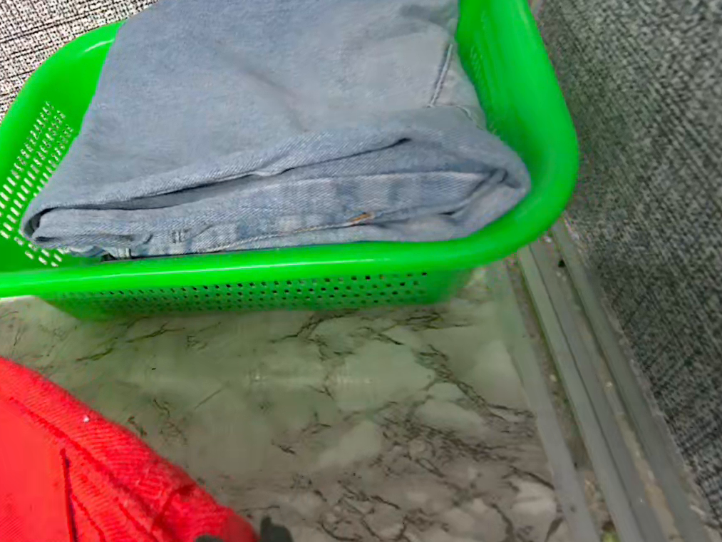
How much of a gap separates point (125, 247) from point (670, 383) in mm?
315

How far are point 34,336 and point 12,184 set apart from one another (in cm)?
11.5

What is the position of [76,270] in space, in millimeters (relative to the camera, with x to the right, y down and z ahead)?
(-158, -1, 238)

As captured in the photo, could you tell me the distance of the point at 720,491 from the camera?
0.294 metres

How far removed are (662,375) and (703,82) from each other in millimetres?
150

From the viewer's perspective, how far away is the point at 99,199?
0.711 ft

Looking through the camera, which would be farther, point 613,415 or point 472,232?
point 613,415

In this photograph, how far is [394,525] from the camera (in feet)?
0.838

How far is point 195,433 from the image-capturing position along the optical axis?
28.5 cm

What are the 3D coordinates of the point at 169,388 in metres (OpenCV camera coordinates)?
(-0.130, 0.075, 0.304)

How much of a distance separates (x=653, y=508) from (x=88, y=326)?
0.367 meters

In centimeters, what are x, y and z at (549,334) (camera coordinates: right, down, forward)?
(10.9, 3.7, 33.3)

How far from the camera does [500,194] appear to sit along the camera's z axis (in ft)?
0.727

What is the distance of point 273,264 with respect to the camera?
23.1 cm

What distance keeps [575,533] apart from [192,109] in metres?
0.317

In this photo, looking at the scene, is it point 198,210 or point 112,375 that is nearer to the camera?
point 198,210

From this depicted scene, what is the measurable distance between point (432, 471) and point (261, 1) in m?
0.324

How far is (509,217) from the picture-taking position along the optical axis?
0.236 meters

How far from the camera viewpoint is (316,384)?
0.301 meters

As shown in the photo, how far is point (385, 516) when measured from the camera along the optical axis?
25.7 cm

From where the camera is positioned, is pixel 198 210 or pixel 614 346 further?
pixel 614 346

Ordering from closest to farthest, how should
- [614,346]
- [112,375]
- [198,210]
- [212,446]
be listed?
[198,210] < [212,446] < [112,375] < [614,346]

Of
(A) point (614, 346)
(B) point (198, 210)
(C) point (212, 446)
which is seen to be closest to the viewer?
(B) point (198, 210)
